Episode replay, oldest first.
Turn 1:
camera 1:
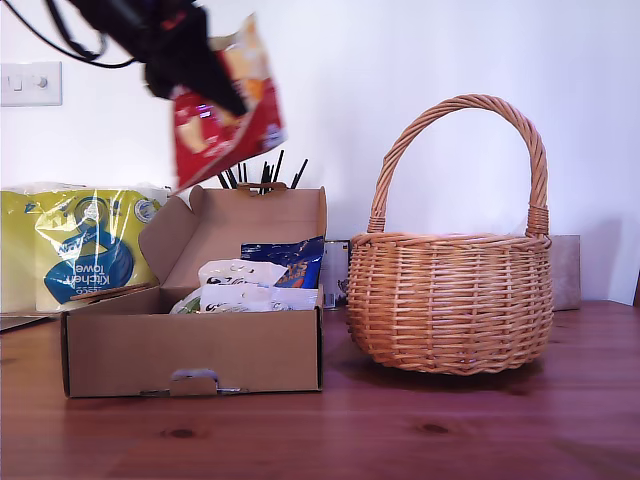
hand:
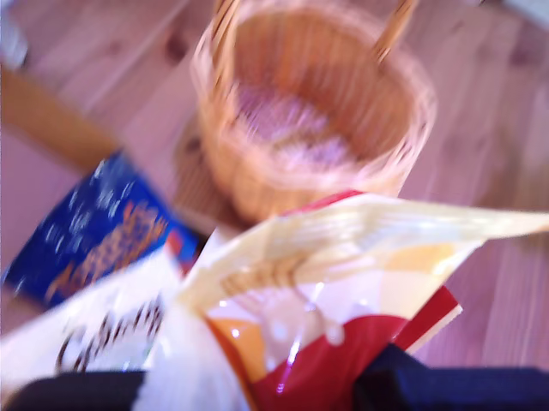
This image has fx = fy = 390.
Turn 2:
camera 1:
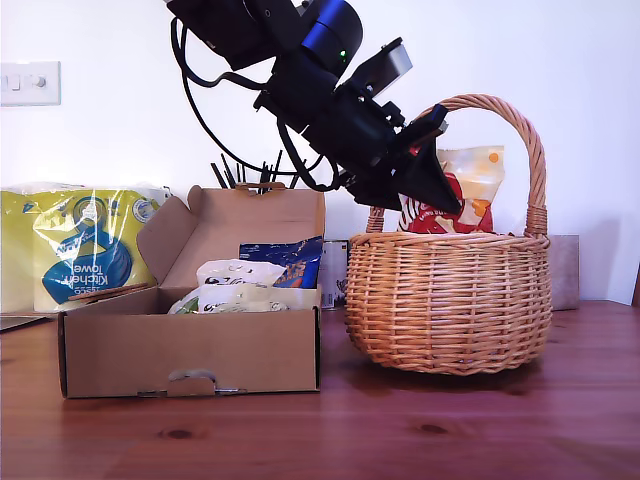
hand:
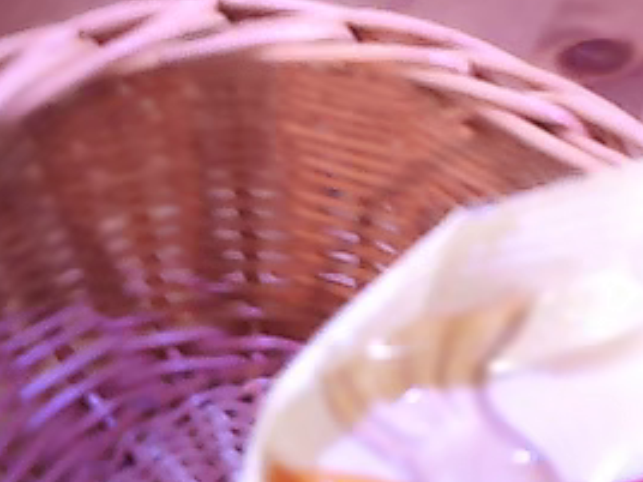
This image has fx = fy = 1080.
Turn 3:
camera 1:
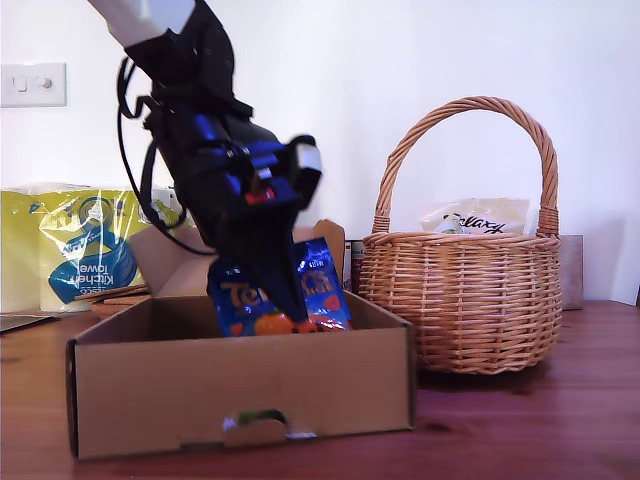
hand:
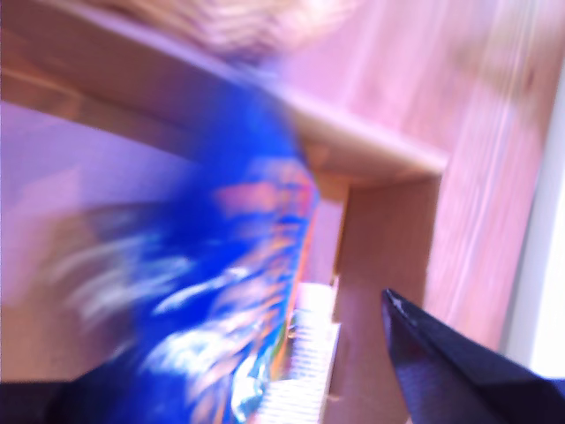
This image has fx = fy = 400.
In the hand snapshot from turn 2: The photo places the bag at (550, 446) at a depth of 3.2 inches.
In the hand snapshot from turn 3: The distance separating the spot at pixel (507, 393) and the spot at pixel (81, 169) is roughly 5.9 inches.
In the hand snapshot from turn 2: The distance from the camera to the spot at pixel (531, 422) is 3.2 inches.
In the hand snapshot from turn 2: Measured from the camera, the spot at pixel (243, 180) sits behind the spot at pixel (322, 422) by 6.1 inches.
